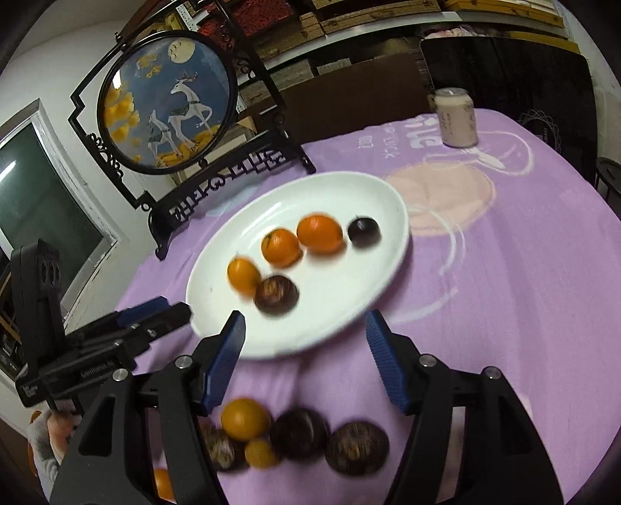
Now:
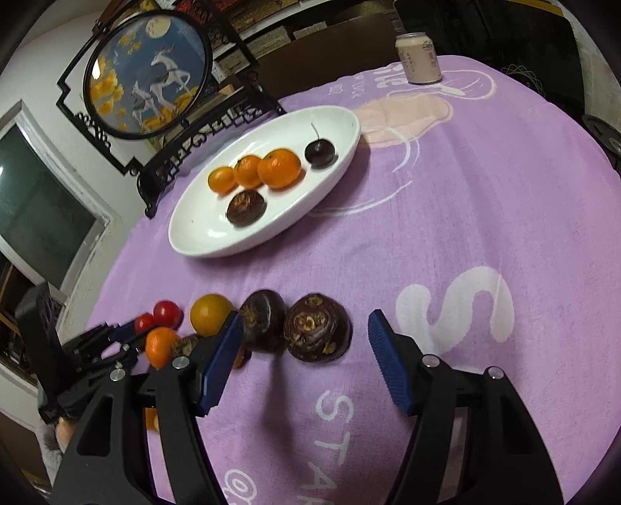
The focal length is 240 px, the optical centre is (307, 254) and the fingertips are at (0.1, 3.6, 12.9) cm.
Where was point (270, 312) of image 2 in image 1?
[312, 432]
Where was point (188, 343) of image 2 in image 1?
[218, 441]
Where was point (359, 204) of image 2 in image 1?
[401, 310]
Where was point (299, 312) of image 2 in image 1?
[343, 438]
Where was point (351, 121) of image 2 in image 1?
[396, 204]
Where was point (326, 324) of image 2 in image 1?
[371, 452]
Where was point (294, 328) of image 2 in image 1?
[337, 452]
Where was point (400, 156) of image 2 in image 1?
[446, 253]
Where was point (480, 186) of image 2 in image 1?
[524, 300]
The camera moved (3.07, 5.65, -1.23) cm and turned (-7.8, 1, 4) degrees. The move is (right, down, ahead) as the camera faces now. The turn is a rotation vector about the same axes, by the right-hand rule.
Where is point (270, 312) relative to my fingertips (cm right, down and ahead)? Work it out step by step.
Same point in image 1: (312, 432)
Lens distortion: too large to triangulate
Estimated depth ≈ 13.9 cm
Right of the camera ≈ -2.2 cm
Down from the camera ≈ 3.5 cm
From the fingertips = (right, down, depth) - fingertips = (-2.2, 3.5, 13.9) - (0.1, 3.6, 12.9) = (-2.3, -0.1, 1.0) cm
Between the fingers? maybe
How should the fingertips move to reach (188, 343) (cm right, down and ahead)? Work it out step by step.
Same point in image 1: (218, 441)
Lens distortion: too large to triangulate
Estimated depth ≈ 15.5 cm
Right of the camera ≈ -8.9 cm
Down from the camera ≈ 6.7 cm
From the fingertips = (right, down, depth) - fingertips = (-8.9, 6.7, 15.5) - (0.1, 3.6, 12.9) = (-9.0, 3.1, 2.6) cm
Between the fingers? no
